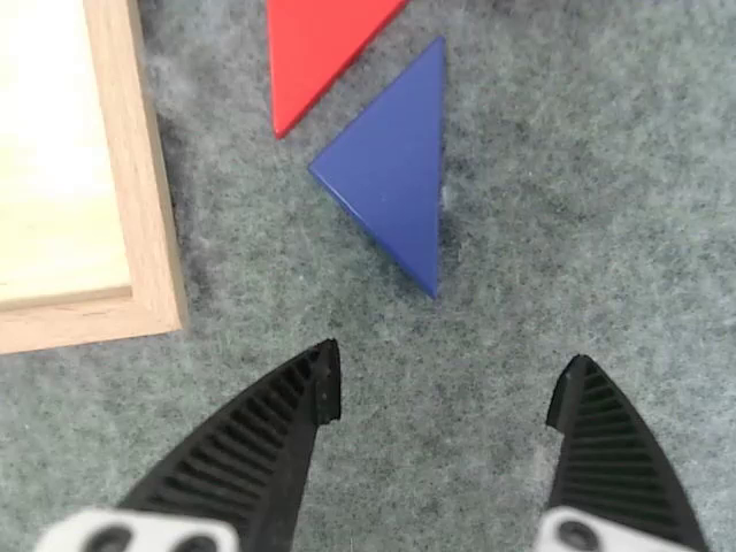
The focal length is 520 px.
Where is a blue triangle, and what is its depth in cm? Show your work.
Location: (382, 167)
Endpoints: (312, 162), (441, 167)
Size in pixels = √((441 − 312)² + (167 − 162)²) = 129 px
Physical size ≈ 3.3 cm
Distance from the camera = focal length × physical size ÷ size in pixels = 520 × 3.3 ÷ 129 = 13.3 cm
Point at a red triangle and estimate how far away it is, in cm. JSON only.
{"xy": [317, 37], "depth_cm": 12.9}
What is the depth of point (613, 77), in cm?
14.6
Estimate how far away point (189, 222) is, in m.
0.14
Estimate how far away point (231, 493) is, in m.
0.08
